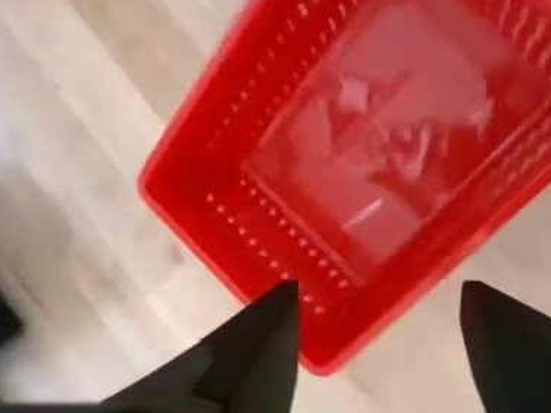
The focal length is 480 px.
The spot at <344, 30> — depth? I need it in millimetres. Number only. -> 215
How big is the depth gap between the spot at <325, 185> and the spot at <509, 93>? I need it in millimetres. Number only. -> 50
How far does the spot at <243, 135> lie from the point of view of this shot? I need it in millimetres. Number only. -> 234
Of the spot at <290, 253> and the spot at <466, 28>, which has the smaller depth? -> spot at <466, 28>
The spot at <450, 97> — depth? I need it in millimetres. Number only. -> 203
